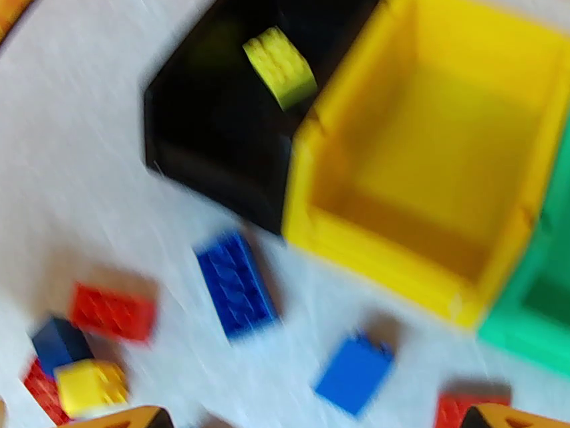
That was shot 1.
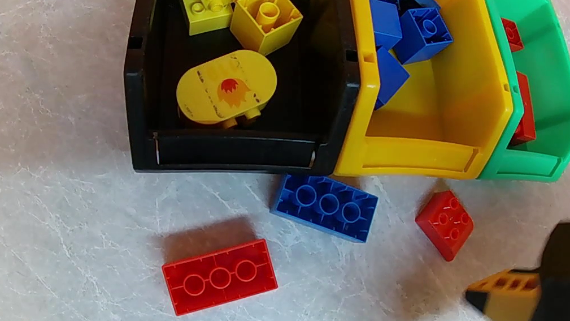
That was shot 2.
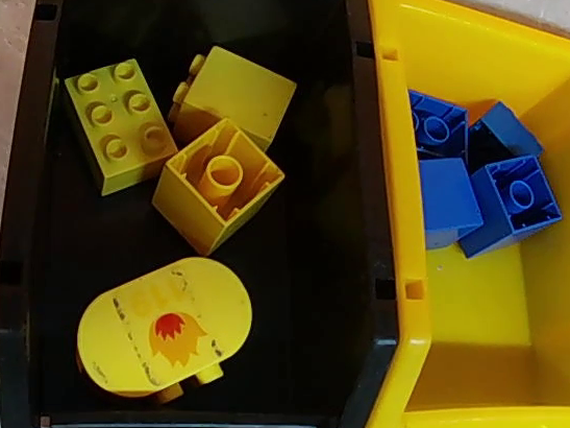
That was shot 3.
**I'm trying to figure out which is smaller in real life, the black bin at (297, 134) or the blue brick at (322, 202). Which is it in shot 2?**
blue brick

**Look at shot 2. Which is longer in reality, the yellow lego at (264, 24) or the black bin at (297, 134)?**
black bin

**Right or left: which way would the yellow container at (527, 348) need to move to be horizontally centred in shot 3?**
left

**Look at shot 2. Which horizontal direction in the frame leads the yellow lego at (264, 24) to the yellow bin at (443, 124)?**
right

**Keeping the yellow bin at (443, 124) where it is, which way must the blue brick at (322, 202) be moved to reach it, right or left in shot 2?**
right

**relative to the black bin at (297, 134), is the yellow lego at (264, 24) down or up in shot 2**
up

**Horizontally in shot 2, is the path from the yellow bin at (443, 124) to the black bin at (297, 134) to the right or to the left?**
left

